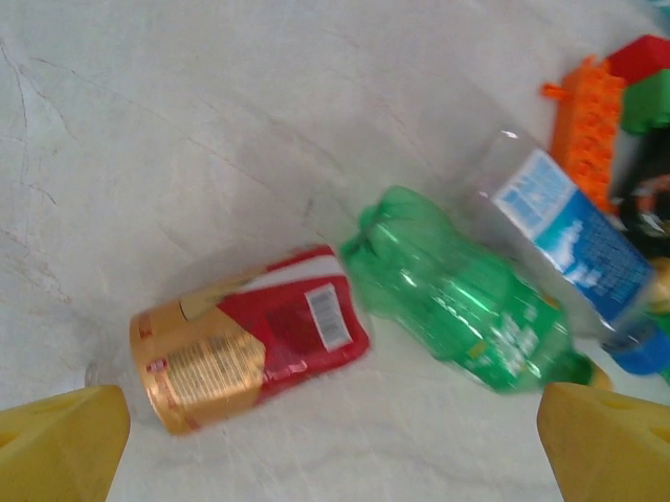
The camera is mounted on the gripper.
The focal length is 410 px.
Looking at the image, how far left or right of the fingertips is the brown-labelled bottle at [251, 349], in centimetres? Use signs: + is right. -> -3.1
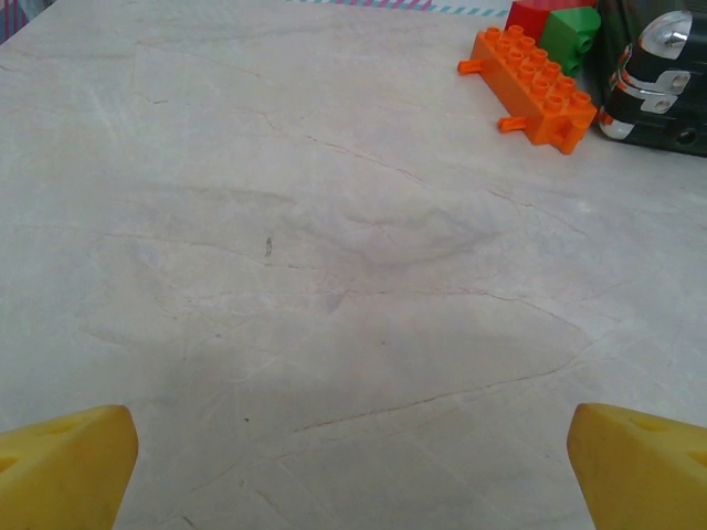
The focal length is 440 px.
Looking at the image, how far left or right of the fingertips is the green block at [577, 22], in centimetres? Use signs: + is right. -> +14.4
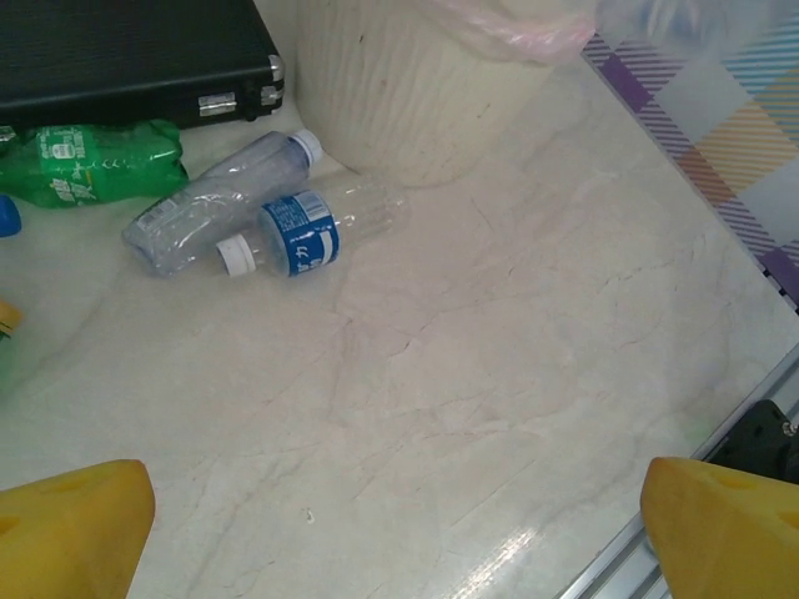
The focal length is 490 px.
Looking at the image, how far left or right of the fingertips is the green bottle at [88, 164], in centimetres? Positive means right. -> -22.6
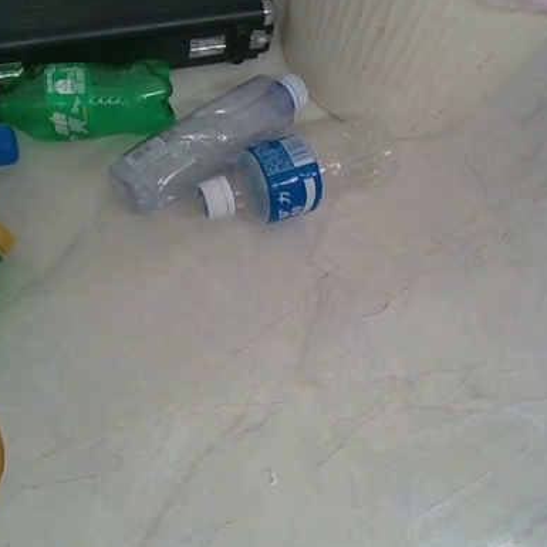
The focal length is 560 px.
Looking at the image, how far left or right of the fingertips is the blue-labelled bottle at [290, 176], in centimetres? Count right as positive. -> +1.2
